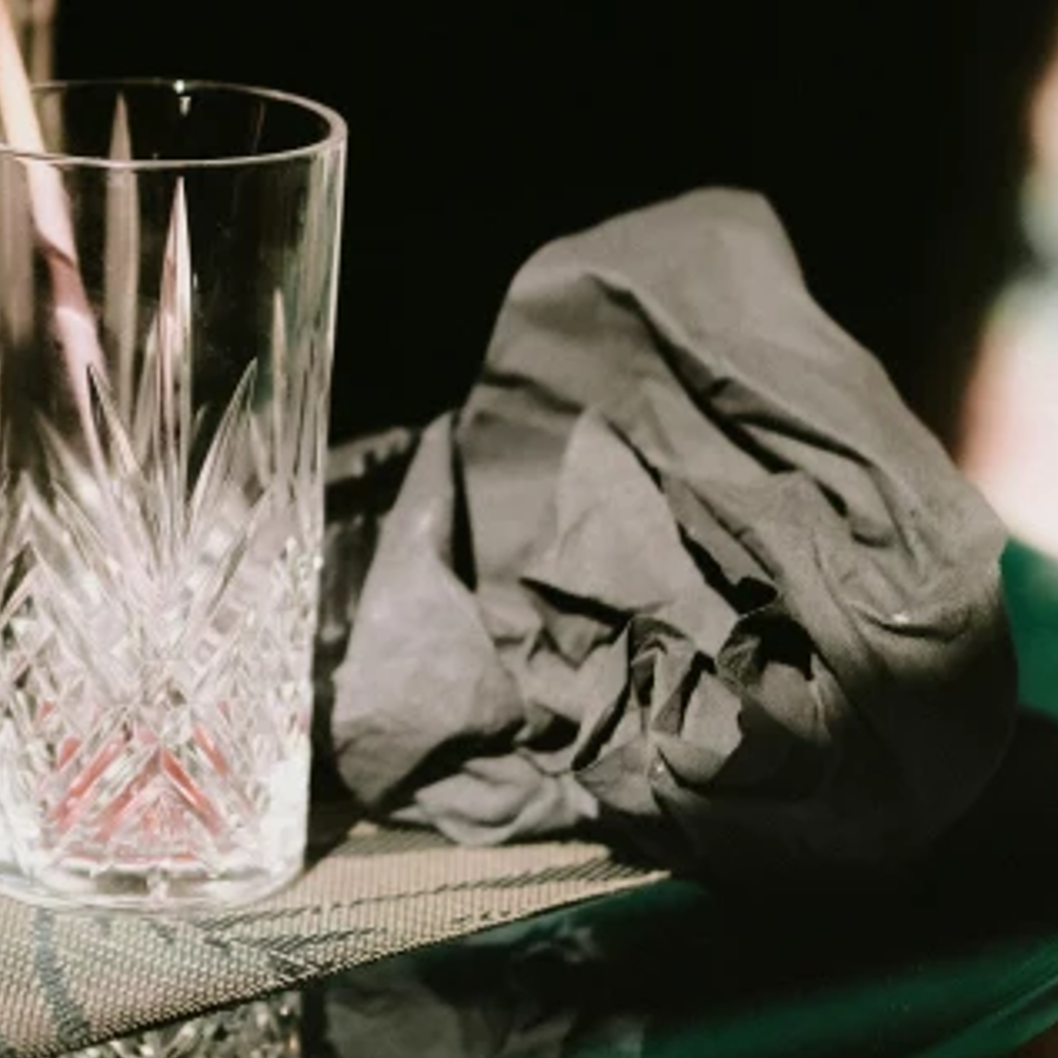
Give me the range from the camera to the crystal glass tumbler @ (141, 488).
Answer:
0.779 m
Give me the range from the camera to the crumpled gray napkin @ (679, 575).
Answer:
0.805 m
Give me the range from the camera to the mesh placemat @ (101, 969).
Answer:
0.748 m
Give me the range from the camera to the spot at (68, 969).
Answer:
0.747 m
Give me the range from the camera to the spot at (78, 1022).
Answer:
0.729 m
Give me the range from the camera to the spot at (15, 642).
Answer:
0.788 m
